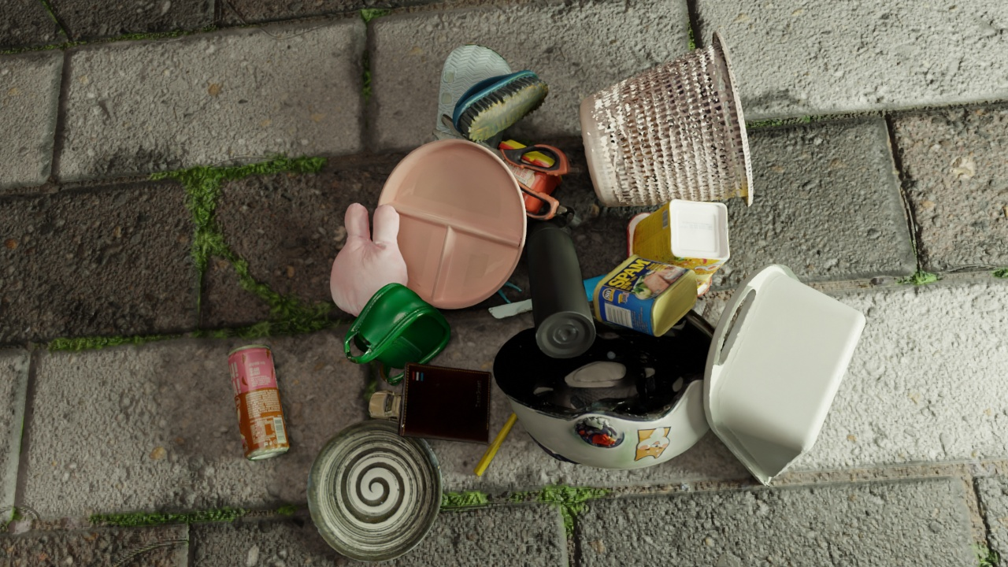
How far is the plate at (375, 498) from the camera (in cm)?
94.1
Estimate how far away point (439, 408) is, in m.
0.934
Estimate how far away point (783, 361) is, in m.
0.764
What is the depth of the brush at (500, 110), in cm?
96.7
